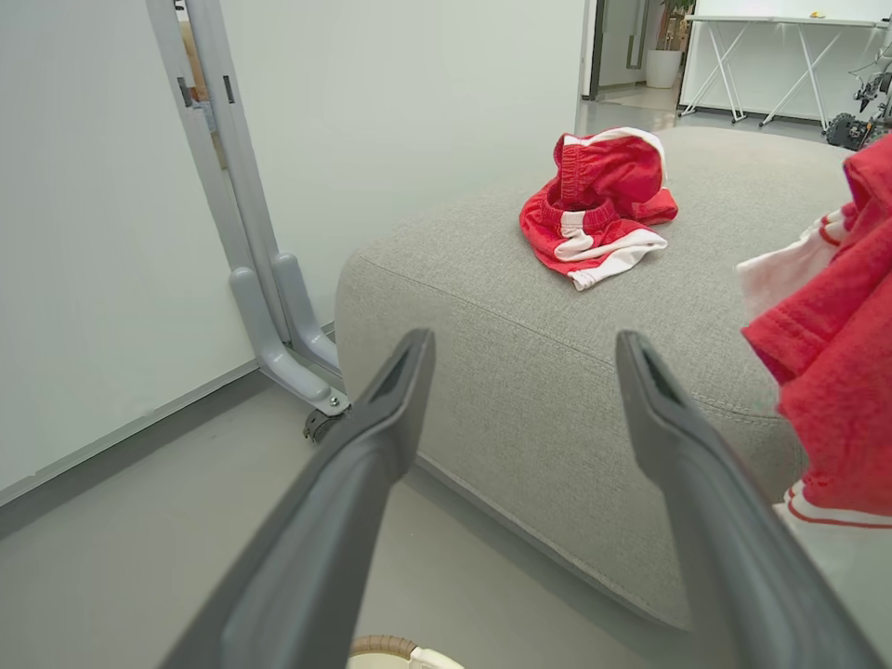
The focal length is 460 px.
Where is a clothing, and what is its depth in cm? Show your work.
Location: (587, 216)
Edge pixels: (524, 233), (664, 172)
Size in the image = √((664 − 524)² + (233 − 172)²) = 153 px
Real size ≈ 14.4 cm
Distance from the camera = focal length × real size ÷ size in the image = 460 × 14.4 ÷ 153 = 43.3 cm
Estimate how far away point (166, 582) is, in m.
0.52
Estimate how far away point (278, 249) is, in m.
0.72
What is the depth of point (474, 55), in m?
0.93
